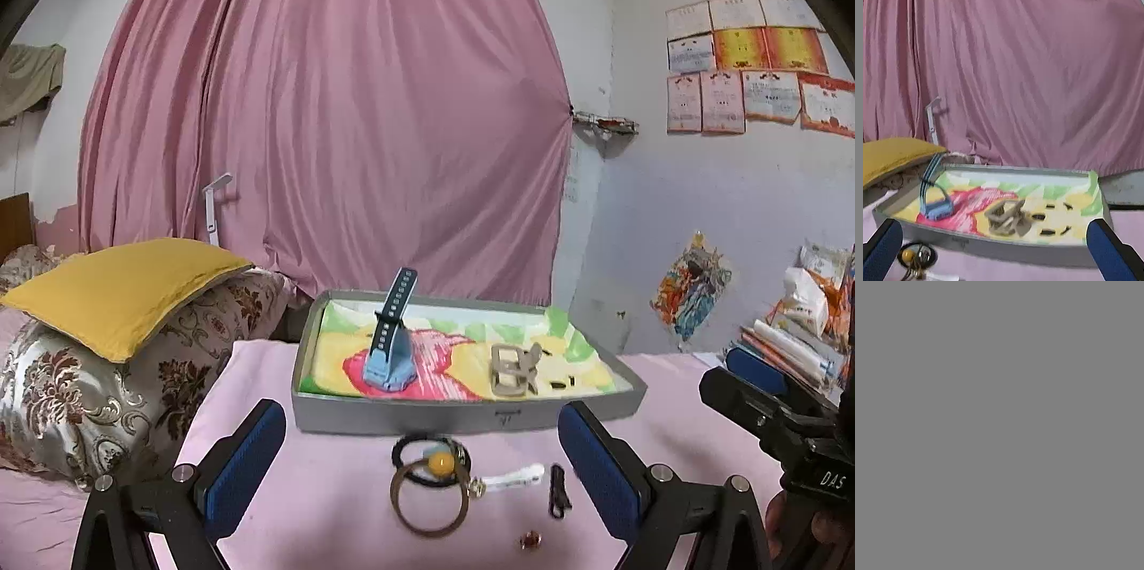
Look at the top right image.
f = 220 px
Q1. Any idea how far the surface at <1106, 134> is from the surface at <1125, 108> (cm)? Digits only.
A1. 20.6

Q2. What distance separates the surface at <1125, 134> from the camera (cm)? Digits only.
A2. 119.5

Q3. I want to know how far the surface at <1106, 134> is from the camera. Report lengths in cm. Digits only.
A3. 124.8

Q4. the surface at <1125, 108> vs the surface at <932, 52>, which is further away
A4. surface at <932, 52>

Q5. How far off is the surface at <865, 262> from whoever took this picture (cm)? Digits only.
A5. 6.2

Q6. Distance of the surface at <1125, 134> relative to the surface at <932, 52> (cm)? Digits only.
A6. 142.1

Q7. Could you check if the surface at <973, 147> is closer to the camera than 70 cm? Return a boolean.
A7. False

